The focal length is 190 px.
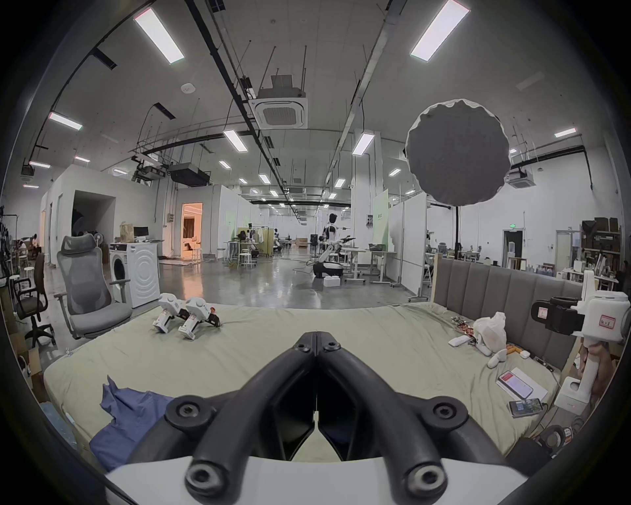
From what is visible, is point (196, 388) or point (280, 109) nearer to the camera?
point (196, 388)

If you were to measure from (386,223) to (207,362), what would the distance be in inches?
161.96

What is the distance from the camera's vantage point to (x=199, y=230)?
6.888 meters

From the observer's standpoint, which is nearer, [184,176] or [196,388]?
[196,388]

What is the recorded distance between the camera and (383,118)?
5.035m

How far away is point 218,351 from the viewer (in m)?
0.622

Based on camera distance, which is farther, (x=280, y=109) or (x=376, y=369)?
(x=280, y=109)

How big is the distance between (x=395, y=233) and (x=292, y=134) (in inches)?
222.82

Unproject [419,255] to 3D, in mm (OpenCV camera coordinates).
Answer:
(1741, 39, 2824)

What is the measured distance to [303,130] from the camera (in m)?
6.193

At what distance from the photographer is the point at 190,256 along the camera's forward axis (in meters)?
6.714

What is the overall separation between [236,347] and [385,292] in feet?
10.322

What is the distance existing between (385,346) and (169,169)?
7965 mm

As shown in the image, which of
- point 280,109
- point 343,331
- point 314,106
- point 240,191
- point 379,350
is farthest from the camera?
point 240,191

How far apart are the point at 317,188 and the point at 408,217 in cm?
619.3

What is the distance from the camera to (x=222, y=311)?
3.436ft

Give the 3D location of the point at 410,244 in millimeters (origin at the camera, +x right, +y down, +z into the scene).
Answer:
(1777, -160, 3219)

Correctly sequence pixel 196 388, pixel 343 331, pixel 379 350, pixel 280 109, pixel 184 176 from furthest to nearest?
pixel 184 176
pixel 280 109
pixel 343 331
pixel 379 350
pixel 196 388

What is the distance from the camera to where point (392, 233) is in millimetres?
4159

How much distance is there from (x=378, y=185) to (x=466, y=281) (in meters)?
6.078

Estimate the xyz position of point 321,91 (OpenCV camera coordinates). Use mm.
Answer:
(170, -4696, 4102)

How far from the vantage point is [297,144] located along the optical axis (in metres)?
7.139

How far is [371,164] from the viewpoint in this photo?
20.511 feet
